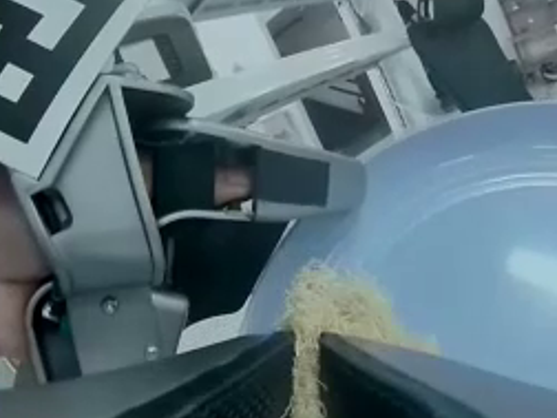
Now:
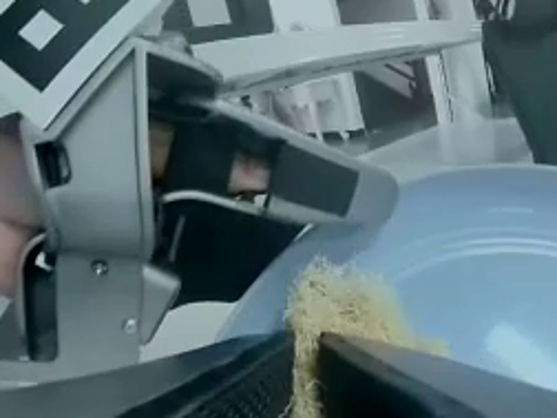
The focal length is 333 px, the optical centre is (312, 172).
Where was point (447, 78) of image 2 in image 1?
[391, 87]
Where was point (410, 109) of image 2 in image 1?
[363, 124]
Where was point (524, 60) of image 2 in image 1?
[455, 54]
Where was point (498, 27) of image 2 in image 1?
[423, 29]
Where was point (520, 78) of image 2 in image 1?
[455, 72]
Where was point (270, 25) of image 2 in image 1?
[209, 72]
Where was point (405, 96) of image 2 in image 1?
[356, 112]
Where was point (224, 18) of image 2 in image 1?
[164, 74]
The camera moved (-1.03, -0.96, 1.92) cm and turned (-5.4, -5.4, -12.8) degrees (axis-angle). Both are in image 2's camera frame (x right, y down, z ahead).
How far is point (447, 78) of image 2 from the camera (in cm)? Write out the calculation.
Same point in image 1: (391, 87)
Lens distortion: too large to triangulate
Depth ≈ 168.9 cm
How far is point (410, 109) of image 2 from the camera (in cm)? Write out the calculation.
Same point in image 1: (363, 124)
Lens distortion: small
Corrected for the turn = (363, 124) rotated by (5.4, 5.4, 12.8) degrees = (410, 107)
Parallax in y = 107 - 109 = -2 px, too small to triangulate
Depth ≈ 421.0 cm
